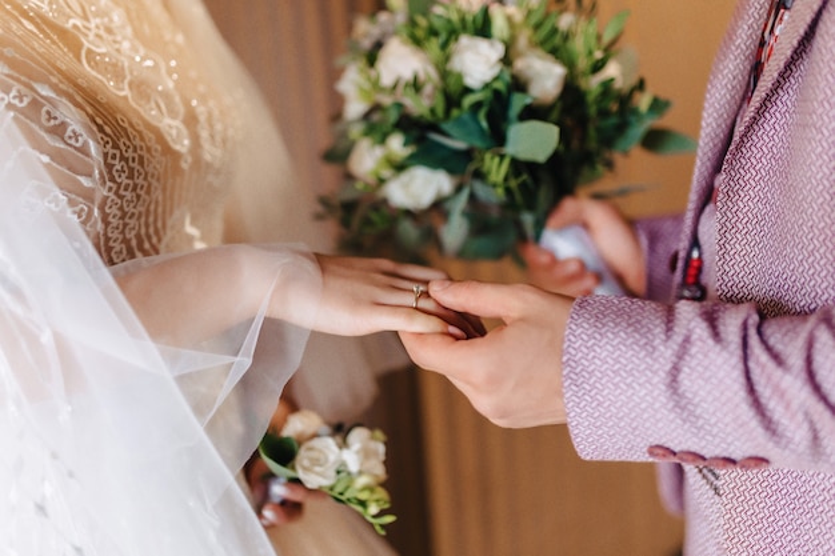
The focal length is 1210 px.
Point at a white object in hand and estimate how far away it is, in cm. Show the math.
Position in the image: (582, 251)
Opposite edges: (547, 228), (623, 294)
Span in pixels = √((623 − 547)² + (294 − 228)²) = 101 px
True span ≈ 10.5 cm
Distance = focal length × true span / span in pixels = 1210 × 10.5 / 101 = 125.8 cm
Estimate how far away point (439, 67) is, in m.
1.14
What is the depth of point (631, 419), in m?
0.84
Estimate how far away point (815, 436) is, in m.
0.81
